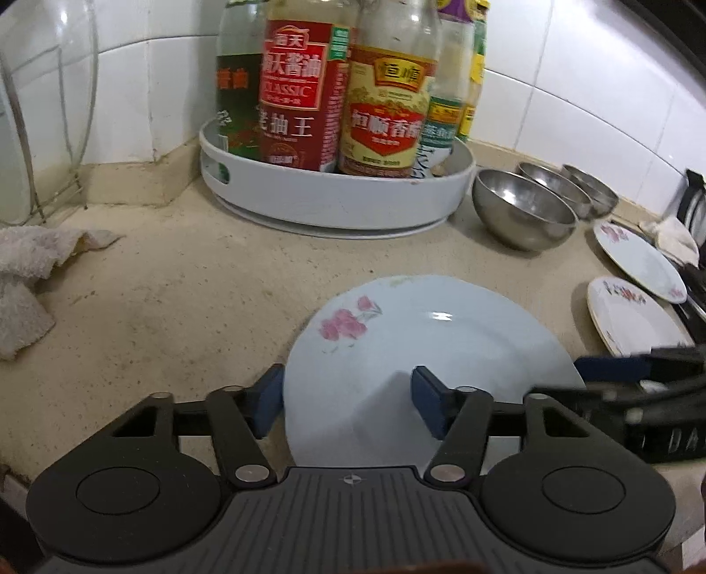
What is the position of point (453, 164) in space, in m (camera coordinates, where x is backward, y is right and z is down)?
(-0.364, 0.120, -0.146)

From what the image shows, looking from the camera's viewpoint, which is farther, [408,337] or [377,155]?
[377,155]

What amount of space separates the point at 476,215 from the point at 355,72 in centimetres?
21.5

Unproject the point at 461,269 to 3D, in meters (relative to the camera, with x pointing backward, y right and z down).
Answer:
(-0.265, 0.090, -0.015)

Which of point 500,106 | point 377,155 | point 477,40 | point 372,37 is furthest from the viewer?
point 500,106

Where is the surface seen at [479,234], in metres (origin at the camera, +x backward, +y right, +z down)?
(-0.317, 0.129, -0.054)

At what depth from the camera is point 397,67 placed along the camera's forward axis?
0.605 feet

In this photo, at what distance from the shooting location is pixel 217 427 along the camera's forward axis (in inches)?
3.01

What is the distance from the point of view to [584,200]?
0.366m

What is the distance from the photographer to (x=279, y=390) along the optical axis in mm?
133

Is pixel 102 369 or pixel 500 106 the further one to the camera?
pixel 500 106

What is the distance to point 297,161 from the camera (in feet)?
0.749

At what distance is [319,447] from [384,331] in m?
0.076

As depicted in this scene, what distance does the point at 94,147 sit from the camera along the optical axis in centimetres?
24.9

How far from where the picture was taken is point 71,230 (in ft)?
0.657

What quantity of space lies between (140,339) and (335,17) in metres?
0.236

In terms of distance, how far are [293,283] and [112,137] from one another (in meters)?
0.256

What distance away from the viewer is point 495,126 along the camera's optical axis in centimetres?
46.9

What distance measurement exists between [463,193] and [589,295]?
0.511 feet

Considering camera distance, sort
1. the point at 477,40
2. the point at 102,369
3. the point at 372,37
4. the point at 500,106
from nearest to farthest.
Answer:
1. the point at 102,369
2. the point at 372,37
3. the point at 477,40
4. the point at 500,106

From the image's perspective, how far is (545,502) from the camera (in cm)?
4.4

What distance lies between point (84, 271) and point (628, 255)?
63.1 cm

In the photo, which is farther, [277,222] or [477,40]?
[477,40]
